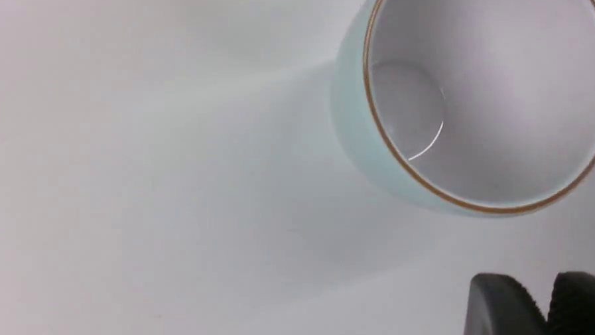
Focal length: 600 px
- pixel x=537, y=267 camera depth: 0.240 metres.
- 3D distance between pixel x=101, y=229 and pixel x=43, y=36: 0.068 metres.
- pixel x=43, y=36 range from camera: 0.204 metres.
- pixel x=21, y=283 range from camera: 0.197 metres.
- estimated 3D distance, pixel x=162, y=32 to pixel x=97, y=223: 0.070 metres.
